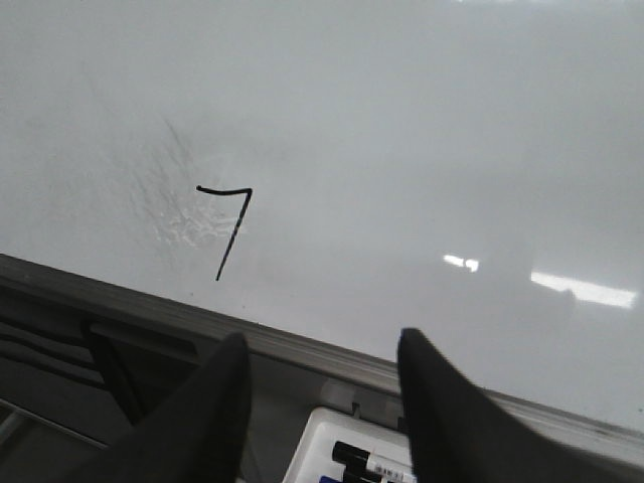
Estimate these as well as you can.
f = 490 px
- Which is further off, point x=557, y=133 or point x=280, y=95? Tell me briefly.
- Between point x=557, y=133 and point x=280, y=95, the greater distance from the camera belongs to point x=280, y=95.
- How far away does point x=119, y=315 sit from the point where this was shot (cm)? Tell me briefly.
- The estimated depth of point x=119, y=315 from the camera is 38.0 cm.
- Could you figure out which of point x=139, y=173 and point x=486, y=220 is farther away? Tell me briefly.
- For point x=139, y=173 versus point x=486, y=220, the deeper object is point x=139, y=173.
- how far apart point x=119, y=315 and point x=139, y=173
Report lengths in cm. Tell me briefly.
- distance from point x=119, y=315 to point x=139, y=173 is roughly 11.0 cm
